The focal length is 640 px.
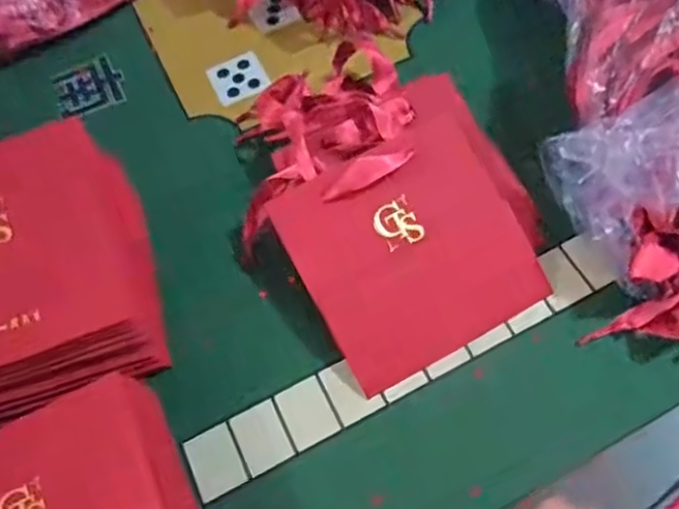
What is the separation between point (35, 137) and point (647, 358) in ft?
1.351

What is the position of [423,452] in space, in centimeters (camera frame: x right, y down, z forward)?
(5.2, 12.1, 38.7)

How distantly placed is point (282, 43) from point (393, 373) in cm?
30.2

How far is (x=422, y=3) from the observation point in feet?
1.740

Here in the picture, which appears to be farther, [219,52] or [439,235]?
[219,52]

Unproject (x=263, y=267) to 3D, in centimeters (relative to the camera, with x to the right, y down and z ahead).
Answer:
(-5.2, 0.9, 43.9)

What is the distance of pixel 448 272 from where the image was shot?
0.411m

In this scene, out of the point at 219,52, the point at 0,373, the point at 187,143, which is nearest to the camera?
the point at 0,373

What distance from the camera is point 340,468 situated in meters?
0.383

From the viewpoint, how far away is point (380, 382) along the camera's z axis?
1.303 ft

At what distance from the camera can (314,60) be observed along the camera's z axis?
52.5cm

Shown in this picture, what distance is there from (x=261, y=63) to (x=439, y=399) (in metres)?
0.312

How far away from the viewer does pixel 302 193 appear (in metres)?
0.412

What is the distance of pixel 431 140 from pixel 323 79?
0.432 ft

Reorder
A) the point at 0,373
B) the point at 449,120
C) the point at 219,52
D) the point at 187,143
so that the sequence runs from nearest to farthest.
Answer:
the point at 0,373 < the point at 449,120 < the point at 219,52 < the point at 187,143

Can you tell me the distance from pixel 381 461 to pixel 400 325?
3.30 inches

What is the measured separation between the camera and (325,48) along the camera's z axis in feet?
1.734

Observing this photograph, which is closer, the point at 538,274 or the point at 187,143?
the point at 538,274

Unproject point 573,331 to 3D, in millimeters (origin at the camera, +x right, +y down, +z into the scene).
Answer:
(151, 50, 402)

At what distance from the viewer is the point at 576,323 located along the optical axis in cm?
40.4

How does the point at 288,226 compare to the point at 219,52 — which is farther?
the point at 219,52

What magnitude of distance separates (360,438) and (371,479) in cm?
2.5

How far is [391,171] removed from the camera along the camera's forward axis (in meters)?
0.416
